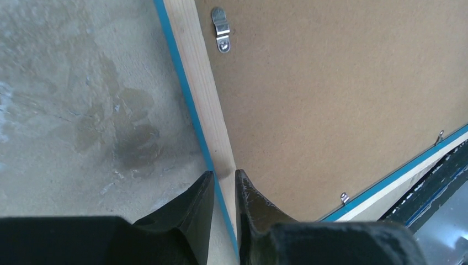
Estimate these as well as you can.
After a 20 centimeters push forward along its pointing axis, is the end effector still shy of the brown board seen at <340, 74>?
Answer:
No
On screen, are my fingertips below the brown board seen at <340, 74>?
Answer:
Yes
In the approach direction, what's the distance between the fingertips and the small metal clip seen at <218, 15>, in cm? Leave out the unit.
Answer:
6.0
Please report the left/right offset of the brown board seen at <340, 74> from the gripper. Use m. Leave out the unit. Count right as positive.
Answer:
0.095
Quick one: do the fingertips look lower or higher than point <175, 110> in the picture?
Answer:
Lower
